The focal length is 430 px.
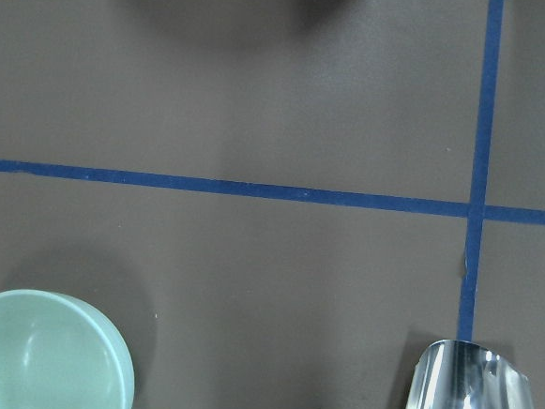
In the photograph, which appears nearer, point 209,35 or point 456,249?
point 456,249

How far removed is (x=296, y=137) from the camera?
0.318 m

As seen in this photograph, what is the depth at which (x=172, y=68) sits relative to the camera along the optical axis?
334 mm

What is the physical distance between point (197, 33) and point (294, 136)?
109 mm

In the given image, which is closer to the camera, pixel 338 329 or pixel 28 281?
pixel 338 329

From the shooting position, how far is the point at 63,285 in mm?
338

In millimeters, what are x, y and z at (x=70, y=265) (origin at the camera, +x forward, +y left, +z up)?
(337, 156, -47)

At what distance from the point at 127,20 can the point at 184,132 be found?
4.00 inches

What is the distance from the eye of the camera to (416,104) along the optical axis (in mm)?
307

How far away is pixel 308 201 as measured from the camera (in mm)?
314

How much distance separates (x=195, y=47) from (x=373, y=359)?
0.867 feet

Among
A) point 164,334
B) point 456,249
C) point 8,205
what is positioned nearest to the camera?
point 456,249

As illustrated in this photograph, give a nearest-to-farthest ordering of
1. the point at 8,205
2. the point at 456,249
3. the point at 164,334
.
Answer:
the point at 456,249 < the point at 164,334 < the point at 8,205

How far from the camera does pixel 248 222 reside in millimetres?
319

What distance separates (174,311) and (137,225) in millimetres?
71

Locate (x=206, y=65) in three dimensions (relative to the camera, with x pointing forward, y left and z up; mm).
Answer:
(330, 50, 105)

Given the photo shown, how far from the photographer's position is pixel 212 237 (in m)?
0.322

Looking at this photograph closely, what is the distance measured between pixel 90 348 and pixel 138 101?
191mm

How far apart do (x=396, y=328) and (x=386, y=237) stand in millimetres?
64

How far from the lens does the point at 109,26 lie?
34.3 centimetres

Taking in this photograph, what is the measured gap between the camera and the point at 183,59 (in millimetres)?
333

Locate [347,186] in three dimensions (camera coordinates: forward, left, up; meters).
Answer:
(0.311, -0.054, 0.013)

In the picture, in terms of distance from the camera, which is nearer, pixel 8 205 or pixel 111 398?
pixel 111 398
